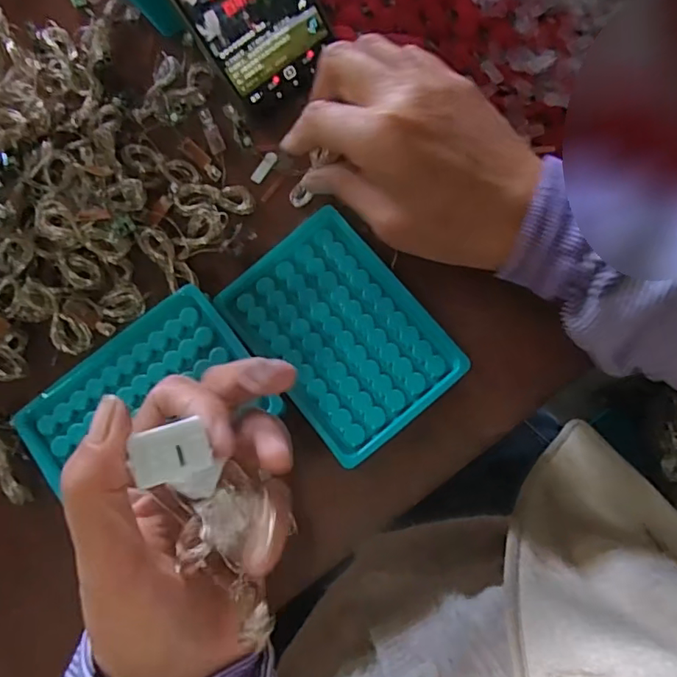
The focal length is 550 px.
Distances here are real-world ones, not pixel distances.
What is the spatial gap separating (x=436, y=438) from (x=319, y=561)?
0.096m

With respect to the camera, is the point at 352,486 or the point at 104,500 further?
the point at 352,486

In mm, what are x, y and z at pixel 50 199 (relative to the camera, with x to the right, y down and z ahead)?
(-177, -86, 336)

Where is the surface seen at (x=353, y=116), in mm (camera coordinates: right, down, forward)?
(7, -102, 252)

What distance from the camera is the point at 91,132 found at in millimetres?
352

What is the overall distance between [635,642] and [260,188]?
0.320 meters

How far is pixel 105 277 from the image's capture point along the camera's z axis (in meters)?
0.358

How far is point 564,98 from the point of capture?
35.4 centimetres

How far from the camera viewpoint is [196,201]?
0.364 metres

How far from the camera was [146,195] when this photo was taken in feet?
1.151

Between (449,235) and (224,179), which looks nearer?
(449,235)

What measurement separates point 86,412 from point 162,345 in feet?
0.195

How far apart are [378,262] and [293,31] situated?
0.160 m

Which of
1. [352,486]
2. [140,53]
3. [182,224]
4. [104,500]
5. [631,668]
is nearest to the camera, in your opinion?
[104,500]

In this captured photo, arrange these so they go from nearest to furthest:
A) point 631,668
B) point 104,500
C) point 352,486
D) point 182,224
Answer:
point 104,500
point 631,668
point 352,486
point 182,224

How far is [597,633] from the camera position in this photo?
23.5cm

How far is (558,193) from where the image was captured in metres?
0.238

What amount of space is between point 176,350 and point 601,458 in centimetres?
37.7

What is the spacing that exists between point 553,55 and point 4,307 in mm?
388

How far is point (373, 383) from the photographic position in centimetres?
32.7

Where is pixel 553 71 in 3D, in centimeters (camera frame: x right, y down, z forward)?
(14.1, -17.5, 35.9)

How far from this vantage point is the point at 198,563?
0.217 metres
